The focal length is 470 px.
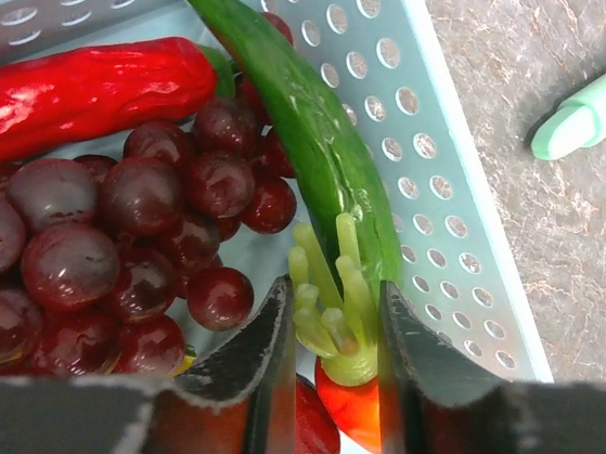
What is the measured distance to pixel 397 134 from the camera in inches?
5.81

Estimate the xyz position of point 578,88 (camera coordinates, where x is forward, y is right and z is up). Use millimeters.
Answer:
(285, 177, 89)

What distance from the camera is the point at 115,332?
12.5cm

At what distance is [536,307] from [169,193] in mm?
249

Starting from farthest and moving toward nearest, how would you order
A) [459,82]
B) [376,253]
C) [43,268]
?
[459,82], [376,253], [43,268]

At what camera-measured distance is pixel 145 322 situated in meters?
0.130

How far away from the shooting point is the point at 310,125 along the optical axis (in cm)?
13.6

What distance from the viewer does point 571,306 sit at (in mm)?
302

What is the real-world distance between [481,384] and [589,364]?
12.53 inches

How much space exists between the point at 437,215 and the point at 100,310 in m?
0.104

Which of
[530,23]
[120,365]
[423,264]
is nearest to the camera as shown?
[120,365]

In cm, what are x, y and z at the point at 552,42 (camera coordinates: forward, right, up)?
(27.0, 15.1, 11.2)

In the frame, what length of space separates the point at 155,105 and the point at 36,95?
30 millimetres

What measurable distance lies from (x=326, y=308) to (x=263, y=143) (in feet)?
0.187

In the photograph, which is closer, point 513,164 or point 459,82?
point 459,82

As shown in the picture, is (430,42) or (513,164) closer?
(430,42)

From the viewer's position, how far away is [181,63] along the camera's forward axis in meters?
0.147

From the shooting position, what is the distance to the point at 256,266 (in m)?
0.190

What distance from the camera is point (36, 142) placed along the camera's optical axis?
0.434ft

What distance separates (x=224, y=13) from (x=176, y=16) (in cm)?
3.7

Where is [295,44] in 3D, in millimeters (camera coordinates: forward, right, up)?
(162, -2, 62)

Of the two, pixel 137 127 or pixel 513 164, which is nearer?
pixel 137 127

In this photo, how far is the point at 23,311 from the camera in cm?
10.7
